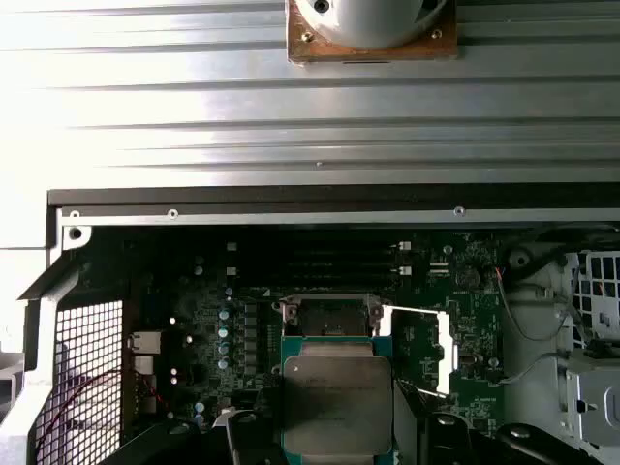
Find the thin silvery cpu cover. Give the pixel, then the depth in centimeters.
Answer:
(417, 312), 32.5 centimeters

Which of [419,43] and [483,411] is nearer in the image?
[483,411]

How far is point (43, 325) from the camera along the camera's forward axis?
0.200 metres

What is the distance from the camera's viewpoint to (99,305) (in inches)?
10.53

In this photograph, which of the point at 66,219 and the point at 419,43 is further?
the point at 419,43

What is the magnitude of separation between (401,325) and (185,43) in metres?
0.335

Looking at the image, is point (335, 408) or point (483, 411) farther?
point (483, 411)

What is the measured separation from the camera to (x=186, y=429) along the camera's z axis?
104 mm

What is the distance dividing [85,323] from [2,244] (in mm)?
80

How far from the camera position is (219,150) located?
0.362m

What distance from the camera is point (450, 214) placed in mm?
181

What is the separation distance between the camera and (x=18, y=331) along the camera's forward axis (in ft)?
0.650

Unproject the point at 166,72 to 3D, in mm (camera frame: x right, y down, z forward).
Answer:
(-141, -161, 370)

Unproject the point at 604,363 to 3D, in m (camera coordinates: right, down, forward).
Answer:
(0.192, 0.083, 0.248)

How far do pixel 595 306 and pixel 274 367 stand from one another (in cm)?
26.2

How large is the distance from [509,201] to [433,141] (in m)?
0.192

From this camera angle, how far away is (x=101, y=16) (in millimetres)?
379

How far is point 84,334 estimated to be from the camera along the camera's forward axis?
0.250m
